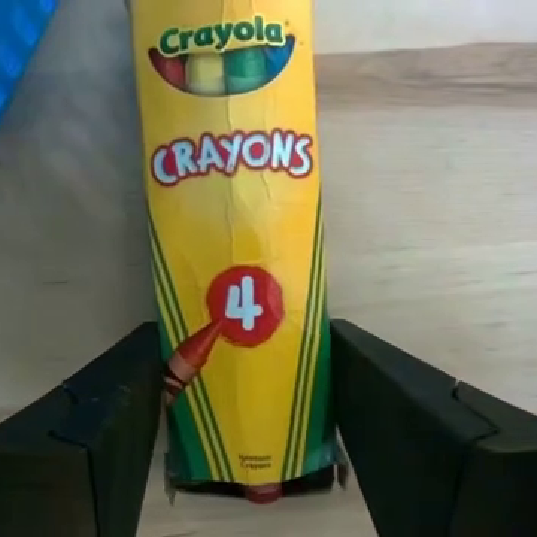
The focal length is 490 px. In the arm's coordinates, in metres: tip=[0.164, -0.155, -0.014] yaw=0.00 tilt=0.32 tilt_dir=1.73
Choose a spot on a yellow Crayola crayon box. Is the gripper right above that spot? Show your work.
Yellow Crayola crayon box: at (242, 255)
Spot straight below the gripper: (257, 350)
Gap right in the image ≈ -0.004 m
Gap up in the image ≈ 0.022 m
Image right, in the arm's axes = (cos(yaw), sin(yaw)) = (cos(0.00), sin(0.00)) = (1.000, 0.000)
Image up, in the arm's axes = (-sin(yaw), cos(yaw)) = (0.000, 1.000)
Move = gap right × image right + gap up × image up = -0.004 × (1.000, 0.000) + 0.022 × (0.000, 1.000) = (-0.004, 0.022) m
Goal = tip + move = (0.164, -0.155) + (-0.004, 0.022) = (0.160, -0.133) m
Length of the move = √((-0.004)² + 0.022²) = 0.022 m
Lined up (within 0.02 m)? 0.022 ≥ 0.02, so no
